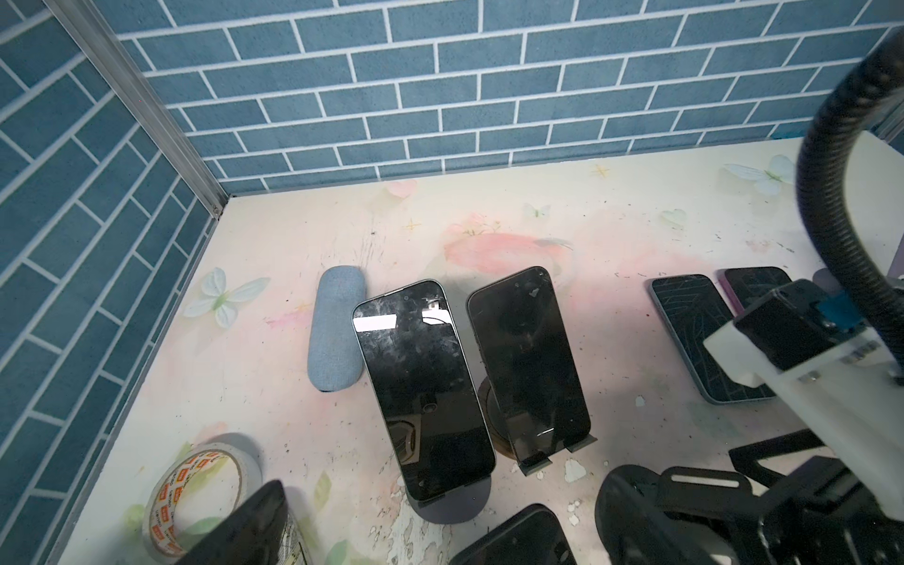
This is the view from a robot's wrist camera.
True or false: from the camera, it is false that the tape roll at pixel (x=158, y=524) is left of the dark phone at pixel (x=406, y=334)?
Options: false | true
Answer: false
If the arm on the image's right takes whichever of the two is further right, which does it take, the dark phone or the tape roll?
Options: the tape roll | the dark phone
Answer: the dark phone
